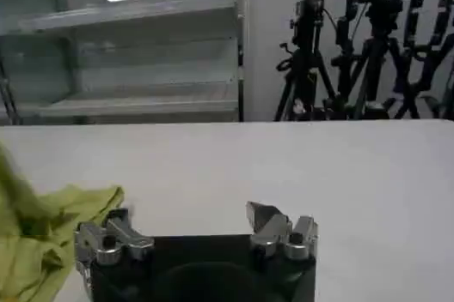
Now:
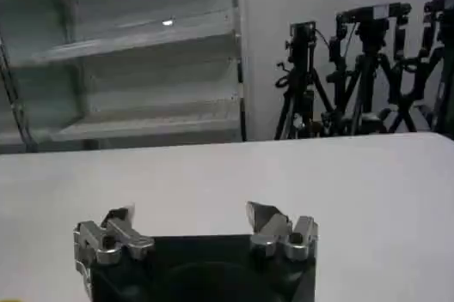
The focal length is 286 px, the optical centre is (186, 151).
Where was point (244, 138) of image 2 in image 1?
[242, 121]
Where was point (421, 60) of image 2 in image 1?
[432, 48]
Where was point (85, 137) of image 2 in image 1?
[75, 114]
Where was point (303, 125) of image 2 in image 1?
[303, 111]
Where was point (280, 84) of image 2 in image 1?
[282, 67]
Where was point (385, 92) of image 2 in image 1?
[391, 80]
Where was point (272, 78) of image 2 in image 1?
[273, 62]
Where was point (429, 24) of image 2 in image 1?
[444, 9]
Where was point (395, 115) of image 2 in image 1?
[399, 105]
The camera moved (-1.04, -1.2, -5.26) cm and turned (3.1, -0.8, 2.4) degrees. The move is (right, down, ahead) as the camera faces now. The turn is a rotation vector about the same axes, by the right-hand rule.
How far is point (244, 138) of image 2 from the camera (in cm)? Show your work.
In image 1: (242, 121)
Lens distortion: small
Corrected for the turn = (242, 121) rotated by (-3.1, 0.8, -2.4) degrees = (245, 134)
Disparity in y = 134 − 138 = -4 px, too small to triangulate
Depth by eye ≈ 104.7 cm
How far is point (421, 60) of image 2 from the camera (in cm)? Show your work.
In image 1: (432, 48)
Lens distortion: small
Corrected for the turn = (432, 48) rotated by (-3.1, 0.8, -2.4) degrees = (430, 54)
Disparity in x = 430 − 421 = 9 px, too small to triangulate
Depth by eye ≈ 117.5 cm
